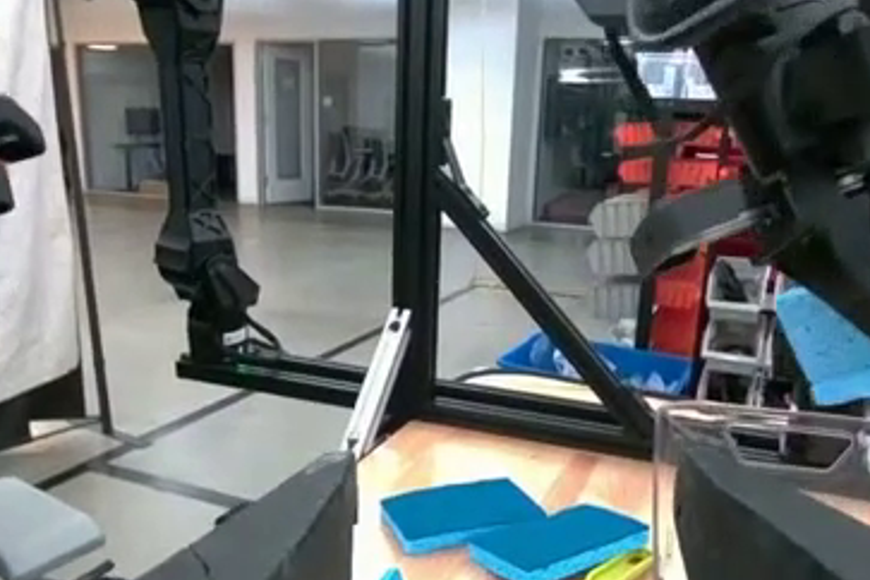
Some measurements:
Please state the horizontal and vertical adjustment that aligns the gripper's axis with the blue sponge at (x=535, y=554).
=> 5 cm to the right and 24 cm down
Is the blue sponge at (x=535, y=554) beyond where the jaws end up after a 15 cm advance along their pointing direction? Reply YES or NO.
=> YES
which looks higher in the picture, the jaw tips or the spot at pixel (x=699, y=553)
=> the jaw tips
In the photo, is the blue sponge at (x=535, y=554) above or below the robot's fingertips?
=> below
